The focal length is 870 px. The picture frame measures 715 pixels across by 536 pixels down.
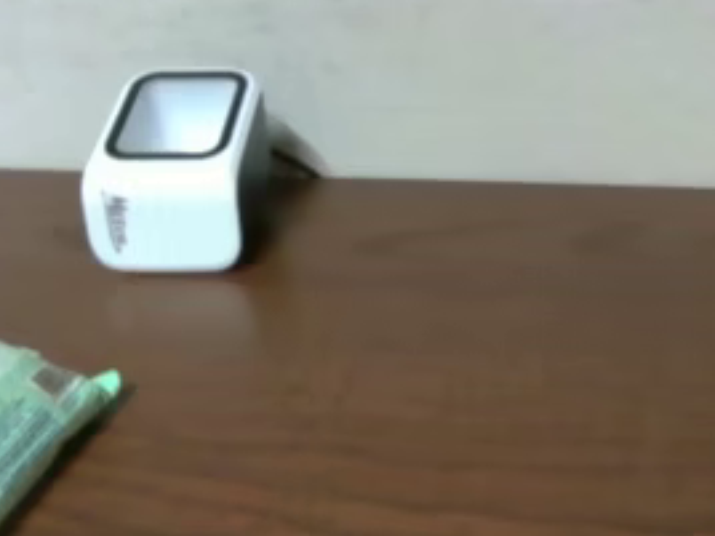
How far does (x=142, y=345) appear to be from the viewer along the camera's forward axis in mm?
463

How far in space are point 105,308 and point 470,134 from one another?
260 millimetres

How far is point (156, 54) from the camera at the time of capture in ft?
2.062

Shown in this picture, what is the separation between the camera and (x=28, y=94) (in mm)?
667

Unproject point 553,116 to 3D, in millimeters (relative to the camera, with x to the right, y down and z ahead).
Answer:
(134, -103, 577)

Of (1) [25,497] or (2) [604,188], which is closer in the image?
(1) [25,497]

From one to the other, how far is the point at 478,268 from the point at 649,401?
0.153 meters

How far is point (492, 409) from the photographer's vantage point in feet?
1.258

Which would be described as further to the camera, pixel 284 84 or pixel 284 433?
pixel 284 84

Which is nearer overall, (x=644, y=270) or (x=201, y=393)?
(x=201, y=393)

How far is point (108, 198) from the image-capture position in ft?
1.671

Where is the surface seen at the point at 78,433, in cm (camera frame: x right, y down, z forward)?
(-11.9, 7.3, 40.2)

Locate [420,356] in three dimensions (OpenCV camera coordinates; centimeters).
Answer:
(3.2, 4.4, 42.7)

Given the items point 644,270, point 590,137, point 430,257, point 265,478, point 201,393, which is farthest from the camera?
point 590,137

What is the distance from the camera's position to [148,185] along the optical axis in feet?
1.647

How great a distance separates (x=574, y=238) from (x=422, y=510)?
0.809ft

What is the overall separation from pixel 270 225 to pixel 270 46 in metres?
0.123

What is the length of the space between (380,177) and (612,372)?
0.280 meters

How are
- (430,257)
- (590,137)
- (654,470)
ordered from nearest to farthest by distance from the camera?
(654,470)
(430,257)
(590,137)

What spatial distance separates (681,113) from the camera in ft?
1.814

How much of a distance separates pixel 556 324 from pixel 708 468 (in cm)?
12.7

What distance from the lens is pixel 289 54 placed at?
604mm

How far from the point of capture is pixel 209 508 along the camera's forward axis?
1.146ft
